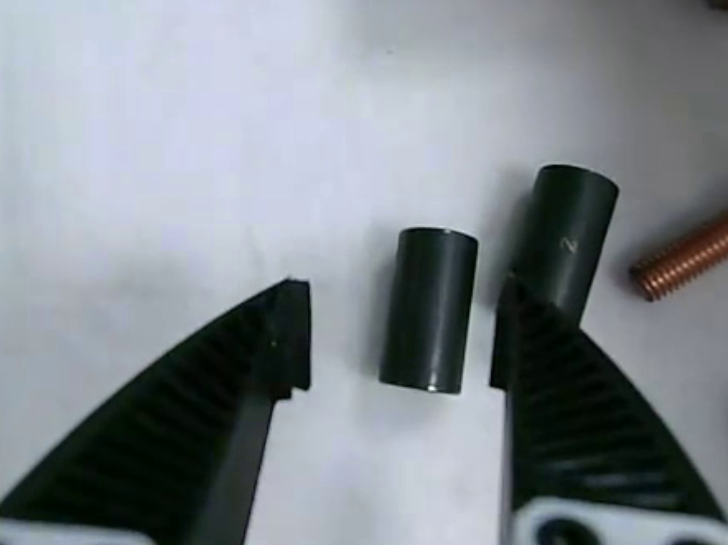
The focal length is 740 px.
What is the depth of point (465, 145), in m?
0.177
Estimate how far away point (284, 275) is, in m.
0.175
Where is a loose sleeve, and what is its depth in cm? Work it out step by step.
Location: (427, 308)
Opposite edges: (419, 389), (440, 229)
Apparent size = sqrt((440 - 419)^2 + (389 - 229)^2) = 161 px
Actual size: about 3.3 cm
Depth = focal length * actual size / apparent size = 740 * 3.3 / 161 = 15.2 cm
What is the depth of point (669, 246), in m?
0.162
